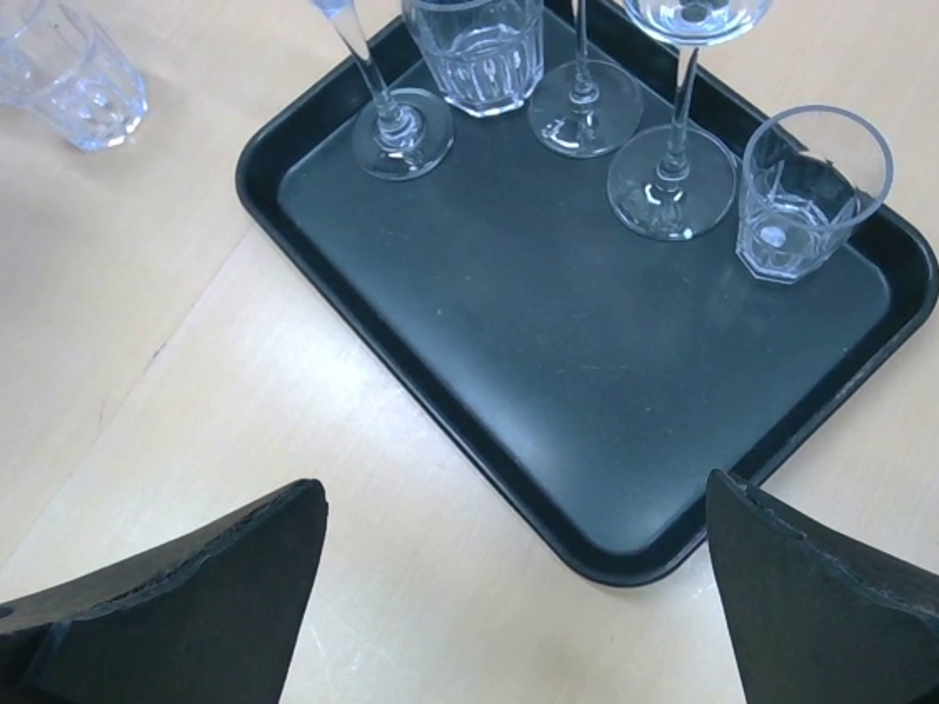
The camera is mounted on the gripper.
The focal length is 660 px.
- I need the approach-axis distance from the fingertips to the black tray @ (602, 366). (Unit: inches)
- 6.3 in
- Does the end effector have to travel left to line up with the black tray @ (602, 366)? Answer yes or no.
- no
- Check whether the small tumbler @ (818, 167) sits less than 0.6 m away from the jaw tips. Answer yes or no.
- yes
